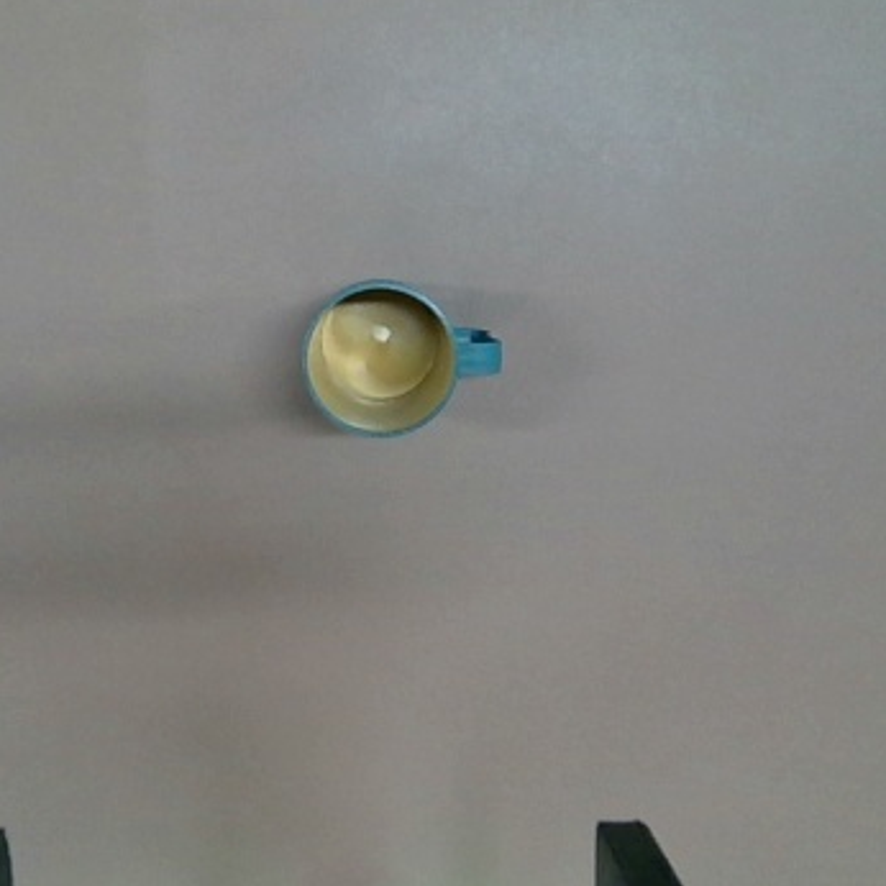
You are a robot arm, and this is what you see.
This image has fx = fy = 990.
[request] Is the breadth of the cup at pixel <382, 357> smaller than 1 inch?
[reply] no
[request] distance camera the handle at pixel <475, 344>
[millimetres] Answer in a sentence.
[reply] The distance between the lens and the handle at pixel <475, 344> is 577 millimetres.
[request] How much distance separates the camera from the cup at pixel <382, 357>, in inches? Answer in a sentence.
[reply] In camera coordinates, the cup at pixel <382, 357> has a depth of 23.9 inches.
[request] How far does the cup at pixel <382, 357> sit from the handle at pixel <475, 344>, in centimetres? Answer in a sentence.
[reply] Going straight from the handle at pixel <475, 344> to the cup at pixel <382, 357> covers 6.1 centimetres.
